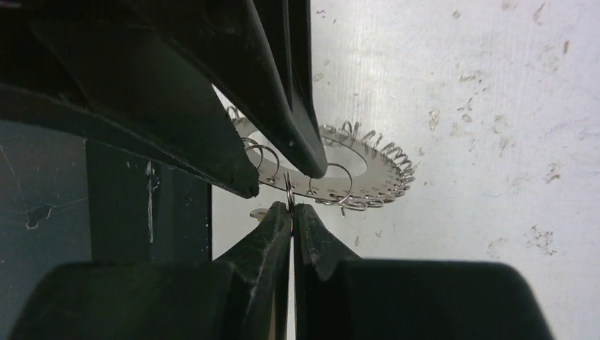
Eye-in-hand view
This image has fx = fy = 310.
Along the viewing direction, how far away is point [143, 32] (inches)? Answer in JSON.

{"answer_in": 2.5}

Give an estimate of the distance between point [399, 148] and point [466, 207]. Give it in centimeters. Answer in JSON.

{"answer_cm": 9.4}

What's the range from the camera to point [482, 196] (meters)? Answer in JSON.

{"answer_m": 0.314}

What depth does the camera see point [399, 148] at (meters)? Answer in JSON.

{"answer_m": 0.312}

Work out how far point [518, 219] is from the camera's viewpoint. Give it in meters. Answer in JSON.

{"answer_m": 0.316}

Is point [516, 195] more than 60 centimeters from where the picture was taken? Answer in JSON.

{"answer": false}

